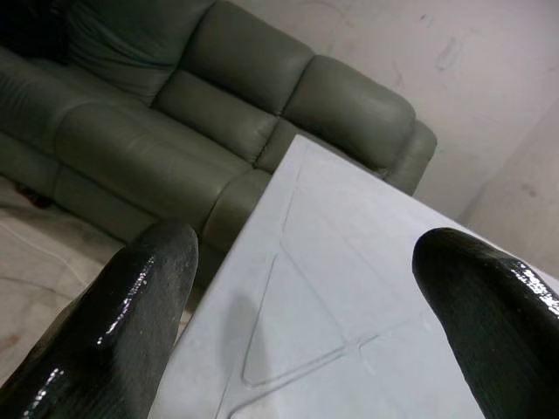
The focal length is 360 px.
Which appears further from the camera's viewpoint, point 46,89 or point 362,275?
point 46,89

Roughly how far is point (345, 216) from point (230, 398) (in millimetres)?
334

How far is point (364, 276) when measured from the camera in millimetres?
329

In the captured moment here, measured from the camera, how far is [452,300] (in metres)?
0.08

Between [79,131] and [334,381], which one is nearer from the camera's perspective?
[334,381]

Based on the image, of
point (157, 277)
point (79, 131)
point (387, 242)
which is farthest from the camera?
point (79, 131)

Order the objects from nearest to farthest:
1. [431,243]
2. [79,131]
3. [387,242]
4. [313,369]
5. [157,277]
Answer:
[157,277] < [431,243] < [313,369] < [387,242] < [79,131]

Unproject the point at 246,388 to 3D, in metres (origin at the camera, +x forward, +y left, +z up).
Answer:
(0.157, 0.017, -0.080)

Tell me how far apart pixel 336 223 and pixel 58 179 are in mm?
1006

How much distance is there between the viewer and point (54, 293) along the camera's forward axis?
3.051ft

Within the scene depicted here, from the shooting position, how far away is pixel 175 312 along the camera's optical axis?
8.3 centimetres

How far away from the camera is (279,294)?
0.23 metres

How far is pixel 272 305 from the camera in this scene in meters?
0.22

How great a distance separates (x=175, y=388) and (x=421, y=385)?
0.529ft

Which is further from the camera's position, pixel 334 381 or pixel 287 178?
pixel 287 178

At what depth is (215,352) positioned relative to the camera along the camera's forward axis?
0.17 m

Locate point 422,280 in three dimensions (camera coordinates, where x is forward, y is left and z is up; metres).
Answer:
(0.099, -0.039, -0.020)

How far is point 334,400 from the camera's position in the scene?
7.00 inches

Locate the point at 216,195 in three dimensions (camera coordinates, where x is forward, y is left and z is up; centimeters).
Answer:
(100.7, 19.6, 3.9)

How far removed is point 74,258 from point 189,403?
109.3 centimetres

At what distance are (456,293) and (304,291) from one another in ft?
0.58

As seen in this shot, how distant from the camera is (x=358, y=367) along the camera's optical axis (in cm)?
21.0

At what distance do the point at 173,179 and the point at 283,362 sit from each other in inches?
34.52
